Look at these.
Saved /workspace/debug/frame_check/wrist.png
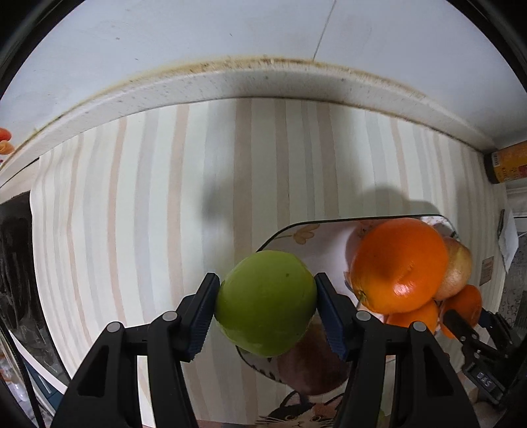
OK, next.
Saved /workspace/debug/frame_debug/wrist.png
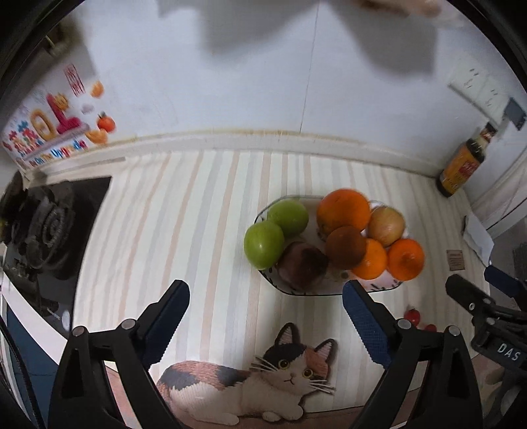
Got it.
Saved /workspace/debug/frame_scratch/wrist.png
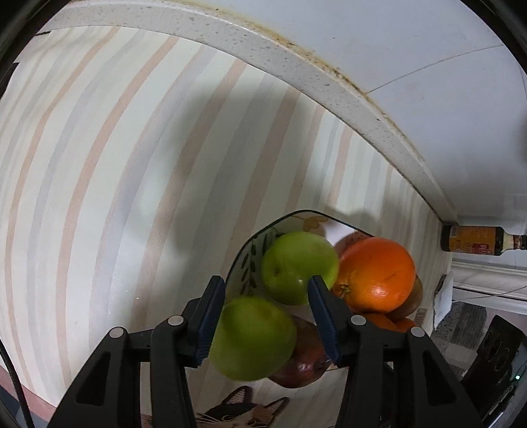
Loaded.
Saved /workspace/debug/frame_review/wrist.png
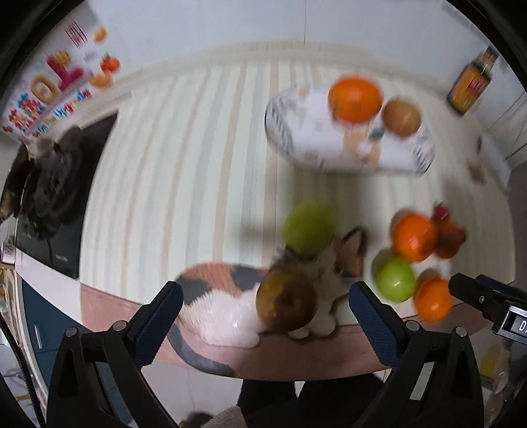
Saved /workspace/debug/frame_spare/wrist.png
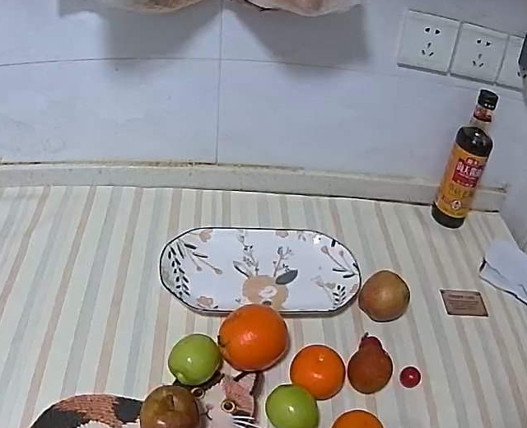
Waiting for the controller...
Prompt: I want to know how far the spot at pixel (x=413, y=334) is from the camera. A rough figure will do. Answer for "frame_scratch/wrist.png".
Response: 6 centimeters.

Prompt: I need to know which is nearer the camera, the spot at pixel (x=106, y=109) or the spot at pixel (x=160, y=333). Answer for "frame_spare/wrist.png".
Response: The spot at pixel (x=160, y=333).

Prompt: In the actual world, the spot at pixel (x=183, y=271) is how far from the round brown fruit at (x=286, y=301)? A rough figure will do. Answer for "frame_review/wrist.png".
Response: 15 centimeters.

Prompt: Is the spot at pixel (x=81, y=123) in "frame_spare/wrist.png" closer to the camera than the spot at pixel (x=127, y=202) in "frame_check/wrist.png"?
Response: No.

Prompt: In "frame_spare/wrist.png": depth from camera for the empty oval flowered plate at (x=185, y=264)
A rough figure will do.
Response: 70 centimeters.

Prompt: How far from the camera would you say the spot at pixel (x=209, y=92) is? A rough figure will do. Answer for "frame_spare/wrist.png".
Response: 75 centimeters.

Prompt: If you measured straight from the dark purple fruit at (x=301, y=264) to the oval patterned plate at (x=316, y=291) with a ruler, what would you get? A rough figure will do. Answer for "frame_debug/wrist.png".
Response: 6 centimeters.

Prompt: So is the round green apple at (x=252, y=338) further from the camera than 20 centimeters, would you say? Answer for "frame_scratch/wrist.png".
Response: No.

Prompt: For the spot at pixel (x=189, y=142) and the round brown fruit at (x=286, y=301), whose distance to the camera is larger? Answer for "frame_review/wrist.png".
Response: The spot at pixel (x=189, y=142).

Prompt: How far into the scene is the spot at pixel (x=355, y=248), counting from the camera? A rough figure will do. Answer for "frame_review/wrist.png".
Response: 24 centimeters.

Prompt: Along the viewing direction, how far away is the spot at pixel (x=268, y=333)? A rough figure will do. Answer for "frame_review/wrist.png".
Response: 22 centimeters.

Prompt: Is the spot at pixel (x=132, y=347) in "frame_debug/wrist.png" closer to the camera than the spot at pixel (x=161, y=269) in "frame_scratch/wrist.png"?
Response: Yes.

